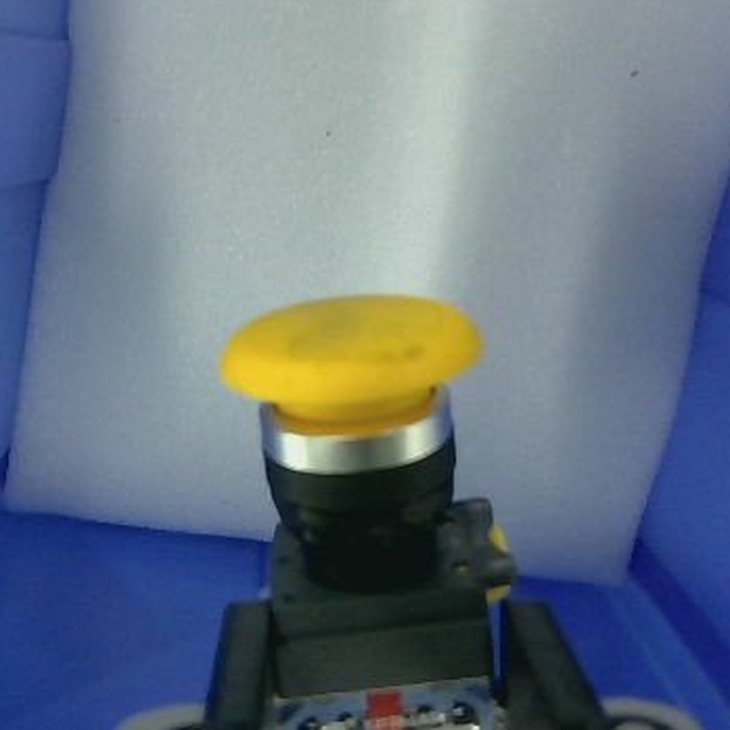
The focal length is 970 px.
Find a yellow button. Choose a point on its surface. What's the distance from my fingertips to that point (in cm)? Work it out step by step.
Where the fingertips would meet: pixel (385, 657), depth ≈ 16.0 cm
Yellow button: pixel (344, 365), depth ≈ 14.4 cm
Ahead = object depth − fingertip depth = 14.4 − 16.0 = -1.6 cm
Right of the fingertips ≈ -0.7 cm
Down from the fingertips ≈ -4.9 cm
Distance = √(ahead² + right² + down²) = √((-1.6)² + (-0.7)² + (-4.9)²) = 5.2 cm
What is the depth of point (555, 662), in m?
0.135
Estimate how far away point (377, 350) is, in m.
0.147
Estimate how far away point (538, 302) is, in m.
0.257
